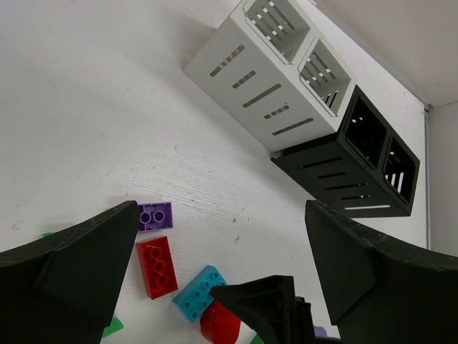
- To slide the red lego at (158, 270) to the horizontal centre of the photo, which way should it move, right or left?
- Right.
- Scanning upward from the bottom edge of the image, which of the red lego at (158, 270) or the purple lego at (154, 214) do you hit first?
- The red lego.
